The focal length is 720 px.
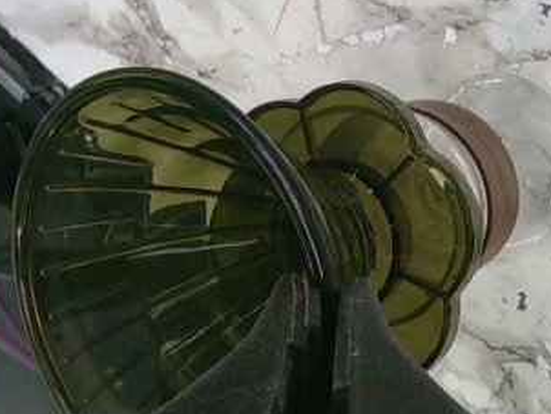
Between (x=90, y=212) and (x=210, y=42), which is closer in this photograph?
(x=90, y=212)

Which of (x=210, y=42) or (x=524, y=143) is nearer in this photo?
(x=524, y=143)

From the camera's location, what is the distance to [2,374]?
0.604 metres

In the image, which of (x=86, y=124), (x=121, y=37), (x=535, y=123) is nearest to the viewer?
(x=86, y=124)

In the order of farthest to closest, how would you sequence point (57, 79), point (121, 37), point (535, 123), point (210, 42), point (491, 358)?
point (57, 79)
point (121, 37)
point (210, 42)
point (491, 358)
point (535, 123)

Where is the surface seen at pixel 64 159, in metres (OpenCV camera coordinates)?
(-0.053, -0.012, 0.188)

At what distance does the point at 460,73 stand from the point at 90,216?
0.204 m

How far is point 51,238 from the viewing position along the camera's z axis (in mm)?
196

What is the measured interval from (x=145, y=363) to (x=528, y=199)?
0.203m

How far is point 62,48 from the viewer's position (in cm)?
49.7

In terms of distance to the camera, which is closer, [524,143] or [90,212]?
[90,212]

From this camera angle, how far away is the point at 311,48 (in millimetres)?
381

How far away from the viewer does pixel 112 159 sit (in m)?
0.189

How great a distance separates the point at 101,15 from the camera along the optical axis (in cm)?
47.0

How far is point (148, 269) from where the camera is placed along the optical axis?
199mm

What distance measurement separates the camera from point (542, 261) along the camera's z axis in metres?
0.325

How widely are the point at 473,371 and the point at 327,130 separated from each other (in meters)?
0.214

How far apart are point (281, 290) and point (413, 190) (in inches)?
2.64

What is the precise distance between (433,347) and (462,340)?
187mm

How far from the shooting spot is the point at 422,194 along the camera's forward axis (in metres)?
0.184

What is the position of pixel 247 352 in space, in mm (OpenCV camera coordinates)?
(-4, 20, 100)

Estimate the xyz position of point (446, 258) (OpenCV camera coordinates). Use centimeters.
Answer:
(4.4, 1.3, 18.3)

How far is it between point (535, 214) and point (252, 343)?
0.253 metres
